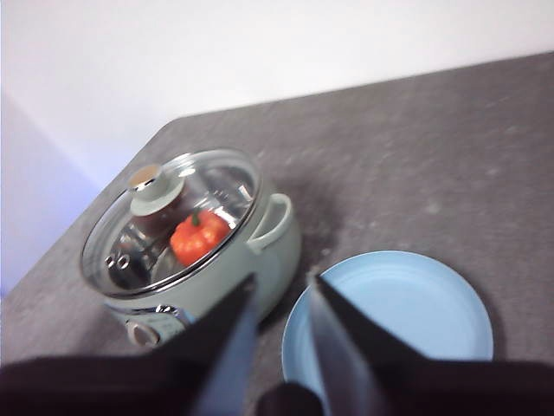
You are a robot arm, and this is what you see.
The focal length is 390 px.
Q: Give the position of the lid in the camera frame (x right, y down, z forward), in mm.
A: (-102, -27, 532)
